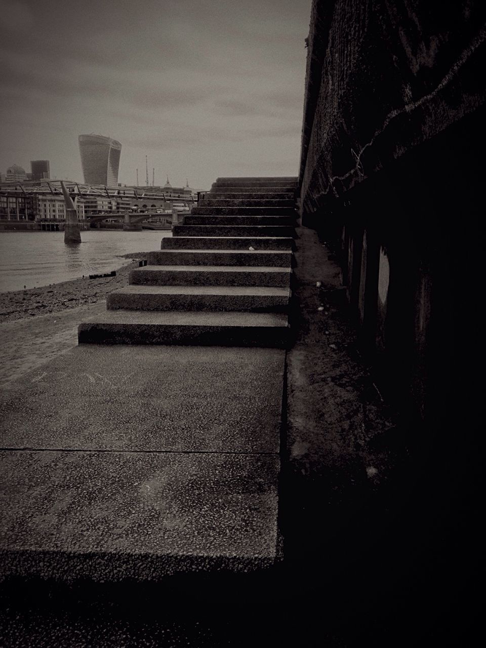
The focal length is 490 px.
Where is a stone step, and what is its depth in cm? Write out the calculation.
Pixel: (187, 329)
Opposite edges: (78, 329), (287, 329)
Span in pixels = 287 - 78 = 209 px
True span ≈ 178.0 cm
Distance from the camera = focal length × true span / span in pixels = 490 × 178.0 / 209 = 417.3 cm
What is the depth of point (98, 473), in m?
2.41
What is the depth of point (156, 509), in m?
2.22
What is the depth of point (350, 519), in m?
2.31
